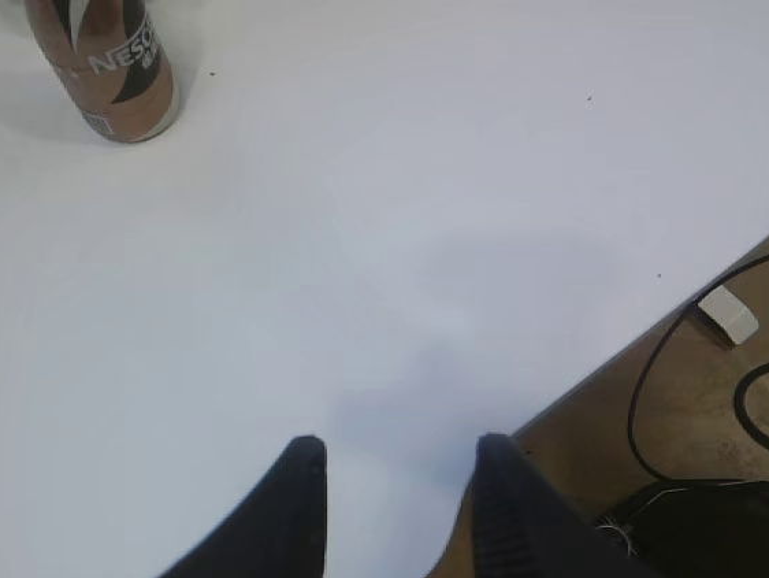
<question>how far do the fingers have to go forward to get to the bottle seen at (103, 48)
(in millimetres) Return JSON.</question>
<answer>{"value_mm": 263}</answer>
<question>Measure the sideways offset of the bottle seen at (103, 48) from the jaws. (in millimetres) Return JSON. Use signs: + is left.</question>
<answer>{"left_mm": 147}</answer>
